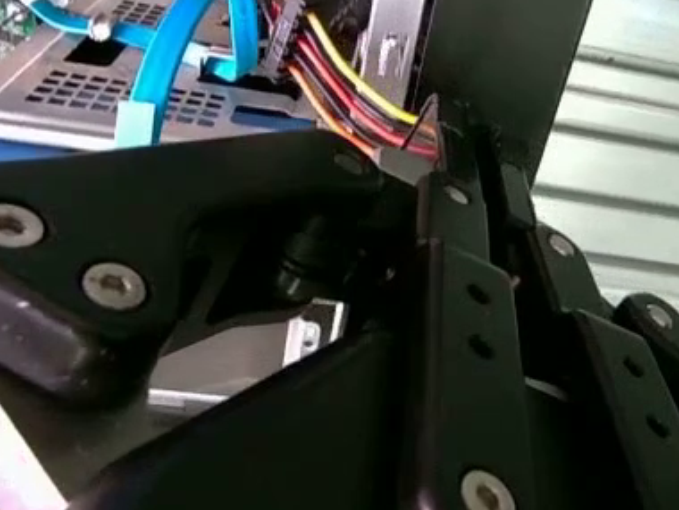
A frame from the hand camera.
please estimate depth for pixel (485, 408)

From where the picture was taken, pixel (485, 408) is about 75 millimeters away.

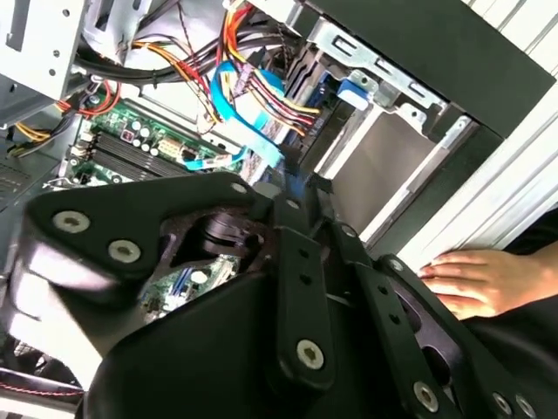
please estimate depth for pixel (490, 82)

From where the picture was taken, pixel (490, 82) is about 175 millimeters away.

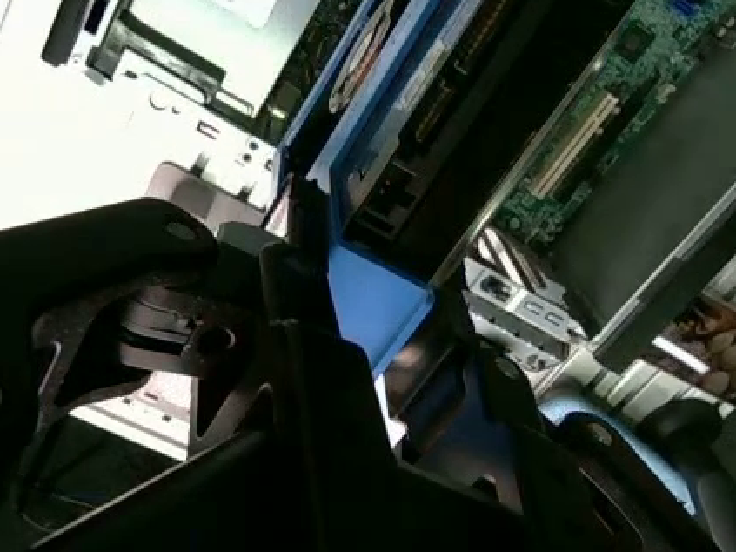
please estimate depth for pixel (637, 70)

From where the picture was taken, pixel (637, 70) is about 496 millimeters away.

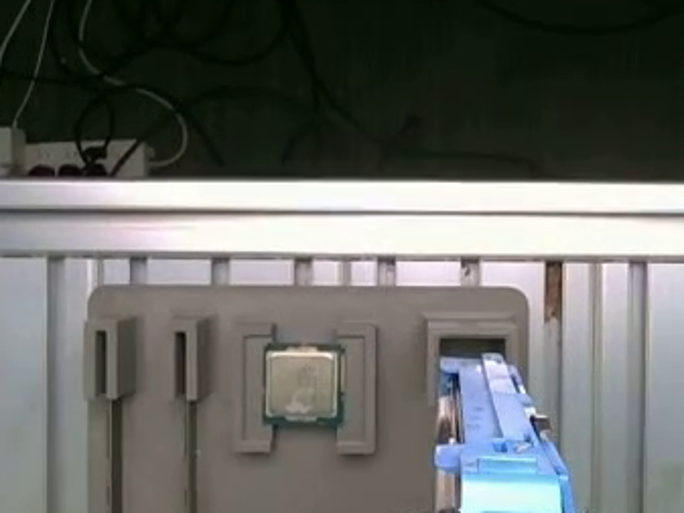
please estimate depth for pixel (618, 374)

From where the picture was taken, pixel (618, 374) is about 373 millimeters away.

